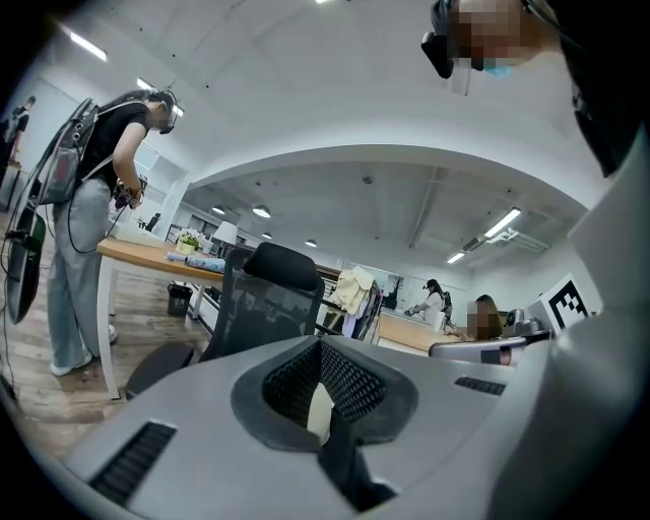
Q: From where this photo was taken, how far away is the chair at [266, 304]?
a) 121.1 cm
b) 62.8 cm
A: b)
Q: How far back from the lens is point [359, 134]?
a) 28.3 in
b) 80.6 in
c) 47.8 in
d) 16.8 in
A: c)
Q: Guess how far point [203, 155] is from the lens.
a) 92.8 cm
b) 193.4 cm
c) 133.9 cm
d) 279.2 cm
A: d)
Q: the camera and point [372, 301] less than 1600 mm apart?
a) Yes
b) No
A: a)
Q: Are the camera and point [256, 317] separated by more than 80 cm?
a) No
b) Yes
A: a)
